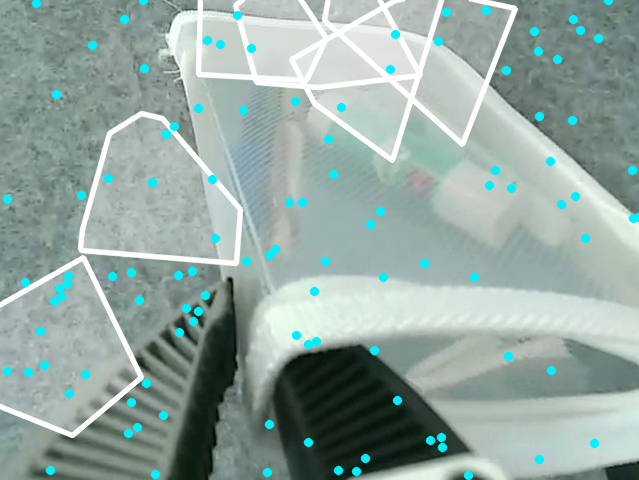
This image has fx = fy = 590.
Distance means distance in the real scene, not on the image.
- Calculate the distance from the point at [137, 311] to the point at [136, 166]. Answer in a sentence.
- Between the point at [137, 311] and the point at [136, 166], the distance is 2.5 inches.
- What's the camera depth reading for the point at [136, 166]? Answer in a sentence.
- The distance between the camera and the point at [136, 166] comes out to 10.3 inches.
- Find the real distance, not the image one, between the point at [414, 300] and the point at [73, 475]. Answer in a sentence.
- The 3D distance between the point at [414, 300] and the point at [73, 475] comes to 2.5 inches.
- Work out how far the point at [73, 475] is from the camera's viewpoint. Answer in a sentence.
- As far as I can tell, the point at [73, 475] is 3.2 inches from the camera.
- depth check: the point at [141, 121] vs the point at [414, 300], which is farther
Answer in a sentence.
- Between the point at [141, 121] and the point at [414, 300], the more distant from the lens is the point at [141, 121].
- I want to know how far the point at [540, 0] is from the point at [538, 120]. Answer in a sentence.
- The straight-line distance between the point at [540, 0] and the point at [538, 120] is 2.2 inches.
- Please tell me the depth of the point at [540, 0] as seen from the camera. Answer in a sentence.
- The point at [540, 0] is at a depth of 10.9 inches.
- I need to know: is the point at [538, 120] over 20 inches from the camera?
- no
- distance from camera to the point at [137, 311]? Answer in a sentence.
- Seen from the camera, the point at [137, 311] lies at a depth of 10.2 inches.
